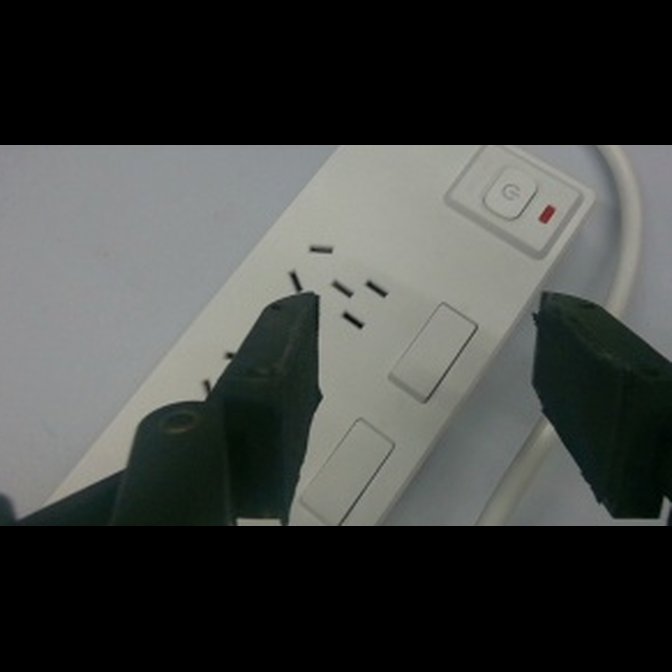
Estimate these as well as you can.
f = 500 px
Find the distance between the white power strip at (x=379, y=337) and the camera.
Looks like 157 millimeters.
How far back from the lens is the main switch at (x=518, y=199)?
Roughly 157 millimeters from the viewpoint.
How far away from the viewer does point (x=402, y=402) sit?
The depth is 151 millimeters.
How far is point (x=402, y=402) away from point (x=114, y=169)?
Just about 159 millimeters.
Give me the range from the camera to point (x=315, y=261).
Somewhere near 166 millimeters.
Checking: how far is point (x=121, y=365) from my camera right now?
About 196 millimeters from the camera.
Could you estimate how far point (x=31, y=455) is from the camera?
194 millimeters, roughly.
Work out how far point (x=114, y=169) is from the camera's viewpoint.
Point (x=114, y=169) sits about 216 millimeters away.
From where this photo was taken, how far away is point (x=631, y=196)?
I'd estimate 166 millimeters.
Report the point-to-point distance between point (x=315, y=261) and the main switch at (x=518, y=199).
70 millimeters or so.
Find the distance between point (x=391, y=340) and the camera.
Close to 156 millimeters.
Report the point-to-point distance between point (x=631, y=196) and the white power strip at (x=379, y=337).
I'd say 104 millimeters.
